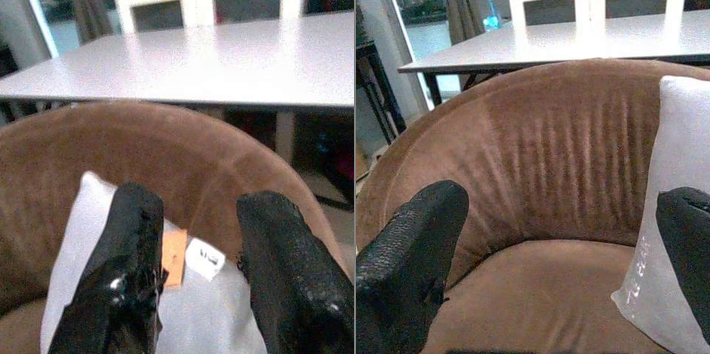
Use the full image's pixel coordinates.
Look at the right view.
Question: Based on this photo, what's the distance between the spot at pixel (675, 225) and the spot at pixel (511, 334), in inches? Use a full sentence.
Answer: The Euclidean distance from the spot at pixel (675, 225) to the spot at pixel (511, 334) measures 20.3 inches.

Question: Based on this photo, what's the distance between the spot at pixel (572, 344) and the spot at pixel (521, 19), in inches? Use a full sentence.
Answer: The Euclidean distance from the spot at pixel (572, 344) to the spot at pixel (521, 19) measures 52.2 inches.

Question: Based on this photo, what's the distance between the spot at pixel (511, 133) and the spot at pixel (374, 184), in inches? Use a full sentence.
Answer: The Euclidean distance from the spot at pixel (511, 133) to the spot at pixel (374, 184) measures 11.3 inches.

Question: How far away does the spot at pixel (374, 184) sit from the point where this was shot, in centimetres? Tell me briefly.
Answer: The spot at pixel (374, 184) sits 58.3 centimetres from the camera.

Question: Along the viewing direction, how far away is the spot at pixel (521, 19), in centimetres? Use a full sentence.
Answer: The z-distance from the camera to the spot at pixel (521, 19) is 137.9 centimetres.

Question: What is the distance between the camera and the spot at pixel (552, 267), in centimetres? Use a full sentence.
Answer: In camera coordinates, the spot at pixel (552, 267) has a depth of 65.4 centimetres.

